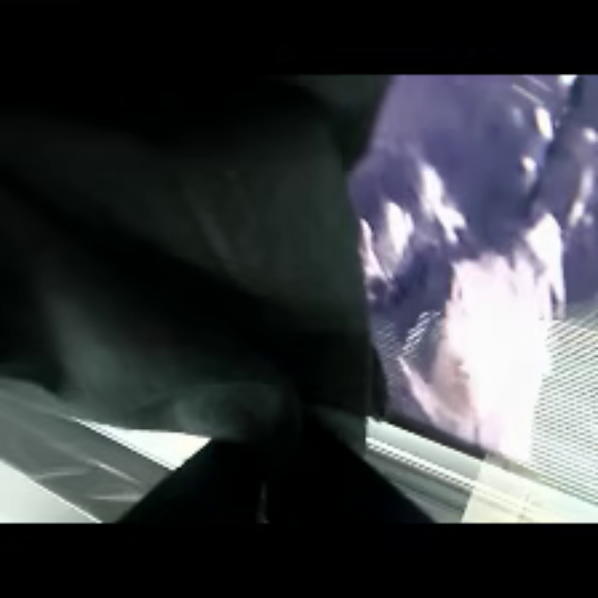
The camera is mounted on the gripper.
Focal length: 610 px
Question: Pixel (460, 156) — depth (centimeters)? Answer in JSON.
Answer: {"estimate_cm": 12.3}

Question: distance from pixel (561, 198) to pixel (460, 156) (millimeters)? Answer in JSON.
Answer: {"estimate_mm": 21}

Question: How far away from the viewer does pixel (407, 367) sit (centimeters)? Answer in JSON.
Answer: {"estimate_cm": 16.8}

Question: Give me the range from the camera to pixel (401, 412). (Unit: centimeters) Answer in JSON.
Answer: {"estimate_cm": 18.1}

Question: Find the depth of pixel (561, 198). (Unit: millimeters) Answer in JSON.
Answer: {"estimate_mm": 118}

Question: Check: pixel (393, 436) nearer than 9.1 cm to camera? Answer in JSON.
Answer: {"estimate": false}

